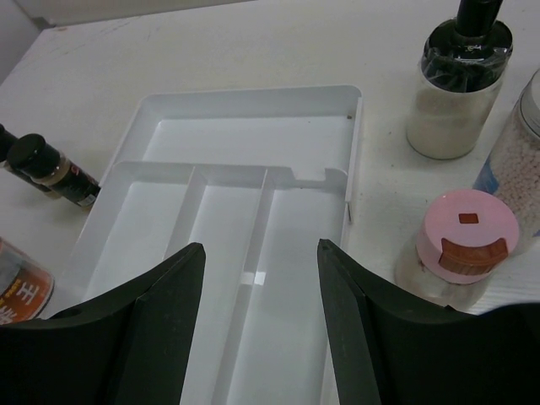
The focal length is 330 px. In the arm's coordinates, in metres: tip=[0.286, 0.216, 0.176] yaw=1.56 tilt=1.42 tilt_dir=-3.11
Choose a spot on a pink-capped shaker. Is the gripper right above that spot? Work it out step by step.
Pink-capped shaker: pixel (466, 240)
Going straight down, the gripper lands at: (315, 320)
Gap right in the image ≈ 0.100 m
Gap up in the image ≈ 0.014 m
Image right, in the arm's axes = (cos(yaw), sin(yaw)) = (cos(1.56), sin(1.56)) = (0.011, 1.000)
Image up, in the arm's axes = (-sin(yaw), cos(yaw)) = (-1.000, 0.011)
Move = gap right · image right + gap up · image up = 0.100 · (0.011, 1.000) + 0.014 · (-1.000, 0.011) = (-0.013, 0.100) m
Target = tip + move = (0.286, 0.216) + (-0.013, 0.100) = (0.273, 0.316) m
Distance to move = √((-0.013)² + 0.100²) = 0.101 m
Lined up (within 0.02 m)? 0.101 ≥ 0.02, so no
